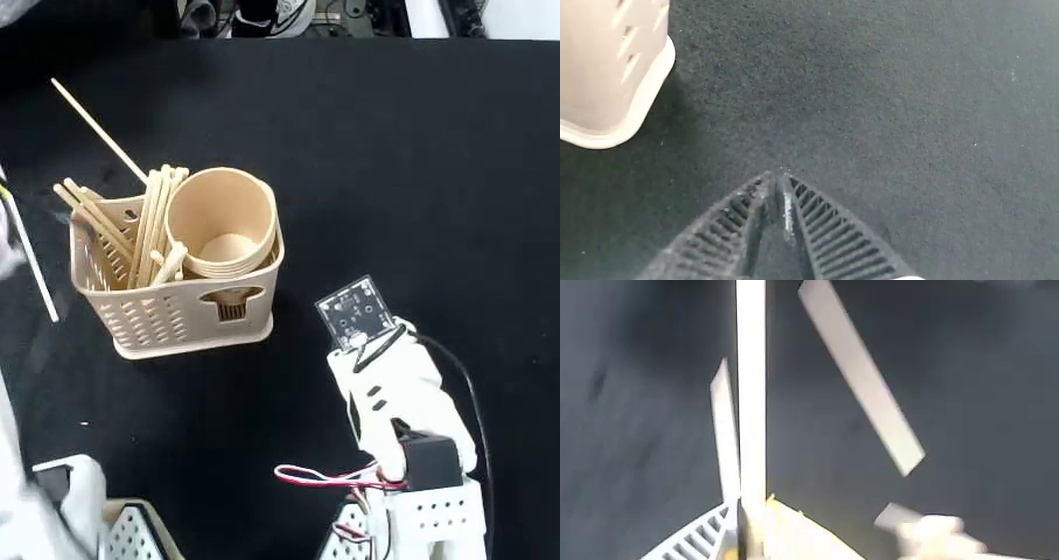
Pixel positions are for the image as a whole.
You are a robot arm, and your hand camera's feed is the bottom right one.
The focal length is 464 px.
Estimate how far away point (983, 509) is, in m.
0.371
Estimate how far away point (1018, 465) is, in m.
0.386
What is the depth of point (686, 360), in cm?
43.3
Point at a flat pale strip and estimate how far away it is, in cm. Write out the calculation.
Position in the image: (860, 366)
Edge pixels: (843, 376), (872, 360)
Size in pixels = √((872 − 843)² + (376 − 360)²) = 33 px
Real size ≈ 3.2 cm
Distance = focal length × real size / size in pixels = 464 × 3.2 / 33 = 45.0 cm
